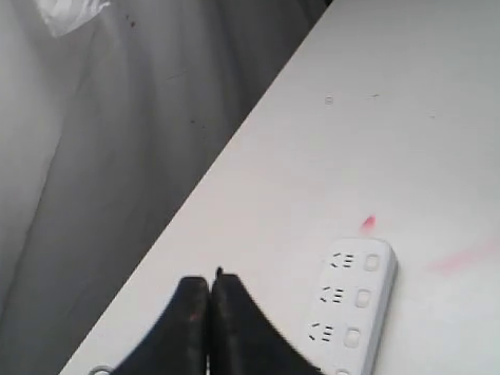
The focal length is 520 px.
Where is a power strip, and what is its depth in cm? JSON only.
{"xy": [352, 314], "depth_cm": 51.8}
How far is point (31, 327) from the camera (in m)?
0.991
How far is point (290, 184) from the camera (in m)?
0.729
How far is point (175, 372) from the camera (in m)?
0.075
